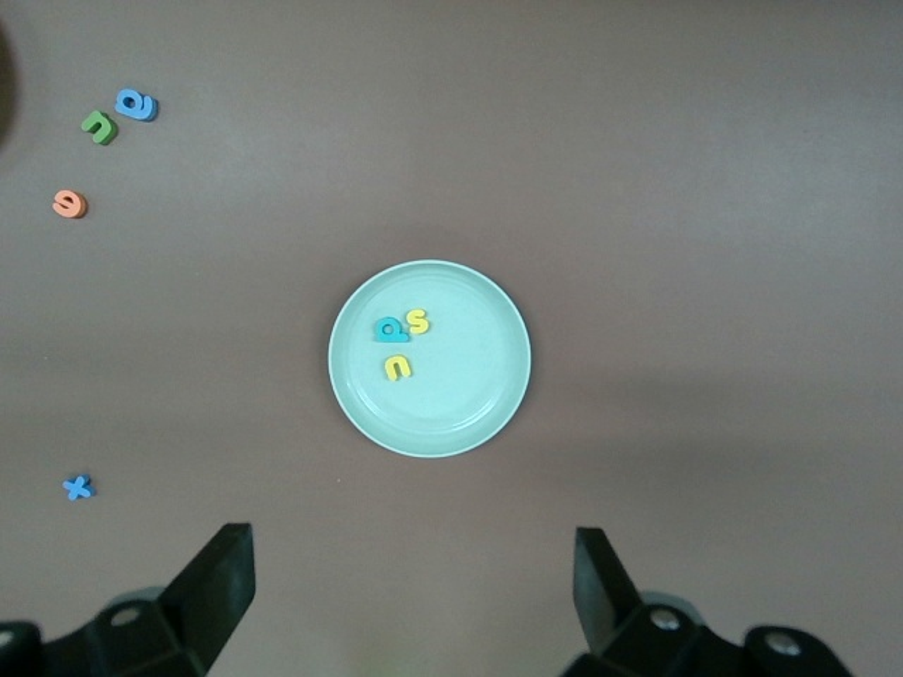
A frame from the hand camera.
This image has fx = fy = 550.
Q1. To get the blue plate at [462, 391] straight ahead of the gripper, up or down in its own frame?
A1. Down

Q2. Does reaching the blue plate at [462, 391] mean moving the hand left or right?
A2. Right

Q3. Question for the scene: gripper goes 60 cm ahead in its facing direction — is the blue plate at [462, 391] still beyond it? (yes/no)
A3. No

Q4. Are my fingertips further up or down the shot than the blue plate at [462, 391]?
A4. Down

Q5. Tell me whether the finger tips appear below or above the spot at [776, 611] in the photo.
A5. Above

